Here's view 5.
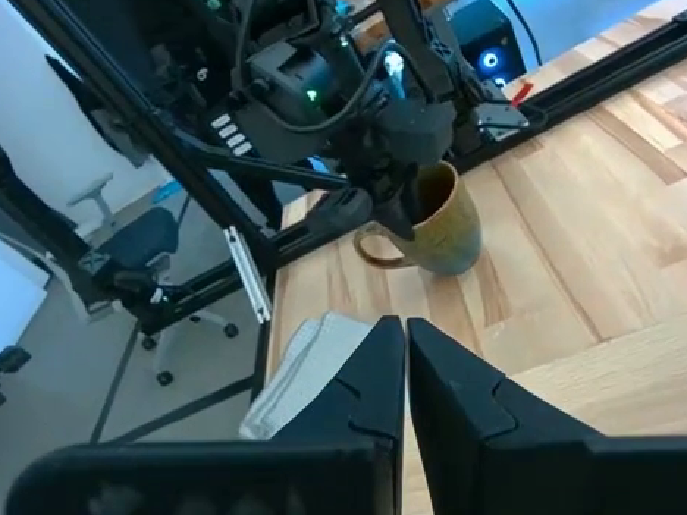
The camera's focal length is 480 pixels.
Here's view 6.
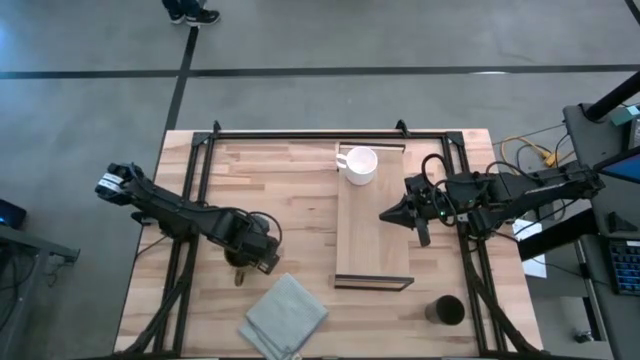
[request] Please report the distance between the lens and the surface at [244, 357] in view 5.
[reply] It's about 216.2 centimetres away.
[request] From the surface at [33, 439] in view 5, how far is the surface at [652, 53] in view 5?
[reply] The distance is about 322.0 centimetres.
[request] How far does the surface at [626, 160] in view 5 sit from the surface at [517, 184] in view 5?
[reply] Roughly 12.8 centimetres.
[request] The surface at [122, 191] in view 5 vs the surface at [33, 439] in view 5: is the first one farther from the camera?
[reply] yes
